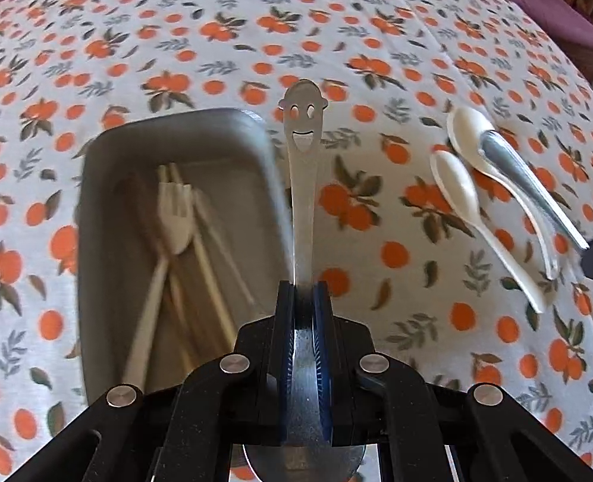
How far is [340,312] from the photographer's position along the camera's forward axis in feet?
0.772

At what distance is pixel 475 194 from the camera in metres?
0.272

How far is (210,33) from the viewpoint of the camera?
0.351 meters

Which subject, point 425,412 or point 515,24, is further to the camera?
point 515,24

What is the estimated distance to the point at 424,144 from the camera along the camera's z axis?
11.98 inches

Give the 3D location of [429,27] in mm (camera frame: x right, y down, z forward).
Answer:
(177, -278, 402)

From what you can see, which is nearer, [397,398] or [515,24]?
[397,398]

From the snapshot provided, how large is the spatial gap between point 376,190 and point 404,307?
94mm

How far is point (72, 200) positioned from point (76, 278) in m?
0.112

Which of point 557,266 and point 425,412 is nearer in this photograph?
point 425,412

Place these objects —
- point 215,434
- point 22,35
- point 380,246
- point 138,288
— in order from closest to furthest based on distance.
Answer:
point 215,434 → point 138,288 → point 380,246 → point 22,35

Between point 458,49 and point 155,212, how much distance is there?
404mm

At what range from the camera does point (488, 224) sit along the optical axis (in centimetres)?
27.5

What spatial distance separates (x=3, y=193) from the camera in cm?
24.4

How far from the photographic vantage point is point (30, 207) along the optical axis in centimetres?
24.2

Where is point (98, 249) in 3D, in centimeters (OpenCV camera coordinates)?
(-12.4, 0.8, 20.6)

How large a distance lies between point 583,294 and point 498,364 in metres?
0.121

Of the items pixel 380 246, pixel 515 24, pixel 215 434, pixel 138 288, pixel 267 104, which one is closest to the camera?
pixel 215 434

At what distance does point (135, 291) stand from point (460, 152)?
0.922 ft

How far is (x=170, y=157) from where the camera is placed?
0.844 feet

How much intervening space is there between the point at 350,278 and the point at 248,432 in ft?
0.596

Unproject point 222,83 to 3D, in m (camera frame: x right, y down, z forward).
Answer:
(-0.071, -0.147, 0.316)

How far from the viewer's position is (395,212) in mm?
271
